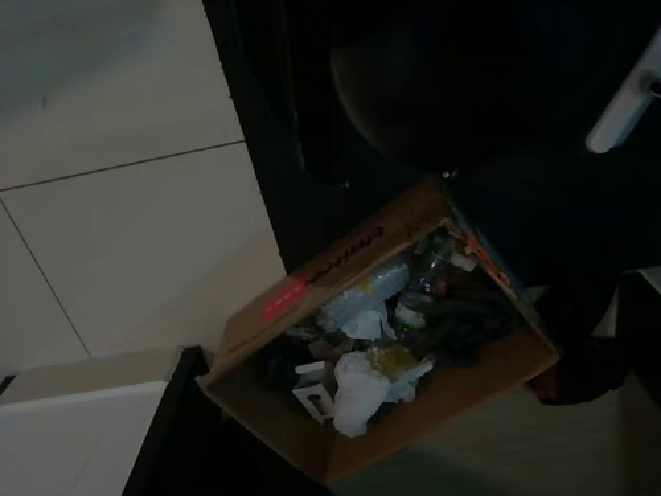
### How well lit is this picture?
Very dim and dark

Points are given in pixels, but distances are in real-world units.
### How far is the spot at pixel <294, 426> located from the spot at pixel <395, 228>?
34.4 cm

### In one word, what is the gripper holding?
Nothing

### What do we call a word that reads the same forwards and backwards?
A word that reads the same in both directions is called a palindrome.

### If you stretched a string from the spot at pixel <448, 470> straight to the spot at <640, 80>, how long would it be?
68.9 cm

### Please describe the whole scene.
An open cardboard box sits on the floor, filled with mixed rubbish such as crumpled white paper or tissue and clear plastic. Large pale tiles cover the left side of the view, and dark objects fill much of the upper right. The view is tilted.

